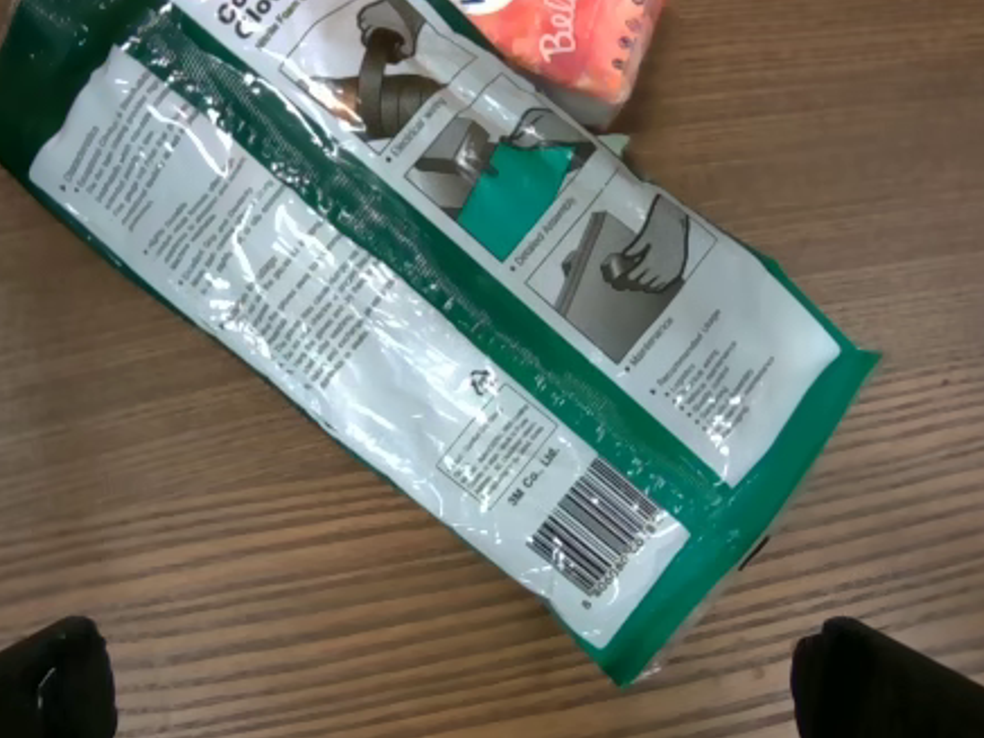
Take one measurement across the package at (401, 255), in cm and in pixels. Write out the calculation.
Physical size ≈ 11.9 cm
Edges: (287, 393), (535, 95)
Size in the image = √((535 − 287)² + (393 − 95)²) = 388 px
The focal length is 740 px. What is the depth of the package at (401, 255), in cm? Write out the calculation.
Distance = focal length × physical size ÷ size in the image = 740 × 11.9 ÷ 388 = 22.7 cm
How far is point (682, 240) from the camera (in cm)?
22.4
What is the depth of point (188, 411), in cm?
24.8
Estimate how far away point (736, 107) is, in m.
0.283
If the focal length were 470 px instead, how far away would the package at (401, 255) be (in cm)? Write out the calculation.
Distance = focal length × physical size ÷ size in the image = 470 × 11.9 ÷ 388 = 14.4 cm
